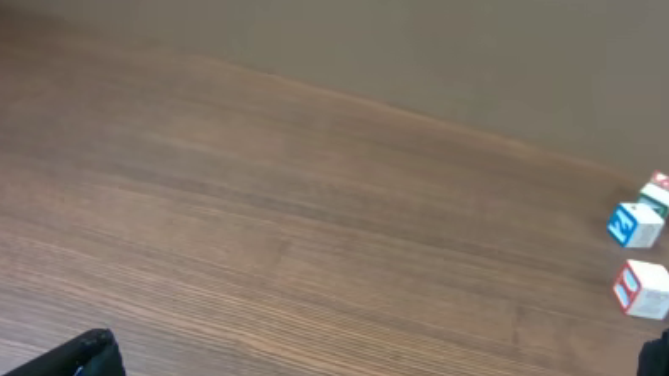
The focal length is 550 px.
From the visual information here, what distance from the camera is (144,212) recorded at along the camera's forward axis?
0.397 m

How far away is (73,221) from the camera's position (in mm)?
378

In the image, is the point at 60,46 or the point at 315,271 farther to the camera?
the point at 60,46

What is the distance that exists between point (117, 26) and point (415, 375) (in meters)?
0.538

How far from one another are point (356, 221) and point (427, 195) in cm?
8.3

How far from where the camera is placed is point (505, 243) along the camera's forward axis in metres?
0.436

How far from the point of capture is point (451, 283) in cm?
38.6

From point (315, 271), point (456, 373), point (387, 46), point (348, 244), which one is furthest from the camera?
point (387, 46)

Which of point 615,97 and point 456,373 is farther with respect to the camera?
point 615,97

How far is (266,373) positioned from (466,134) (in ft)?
1.248

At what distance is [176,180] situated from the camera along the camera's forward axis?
434 mm

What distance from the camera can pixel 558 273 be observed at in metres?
0.415

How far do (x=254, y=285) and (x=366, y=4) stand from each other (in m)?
0.347

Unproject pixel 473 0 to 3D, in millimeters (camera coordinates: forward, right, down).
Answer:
(547, 143, -193)

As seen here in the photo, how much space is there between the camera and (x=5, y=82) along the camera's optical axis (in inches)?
20.38

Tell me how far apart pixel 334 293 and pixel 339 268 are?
0.99 inches

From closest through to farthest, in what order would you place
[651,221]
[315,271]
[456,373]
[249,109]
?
[456,373], [315,271], [651,221], [249,109]

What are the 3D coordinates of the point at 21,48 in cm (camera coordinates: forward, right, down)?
(58.0, -31.3, -14.1)

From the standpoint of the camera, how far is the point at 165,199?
0.414m

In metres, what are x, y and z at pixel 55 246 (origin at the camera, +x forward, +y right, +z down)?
(0.357, -0.170, 0.035)

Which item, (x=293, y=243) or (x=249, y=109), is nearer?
(x=293, y=243)

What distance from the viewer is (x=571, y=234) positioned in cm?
46.4

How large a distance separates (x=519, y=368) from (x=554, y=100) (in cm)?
34.8
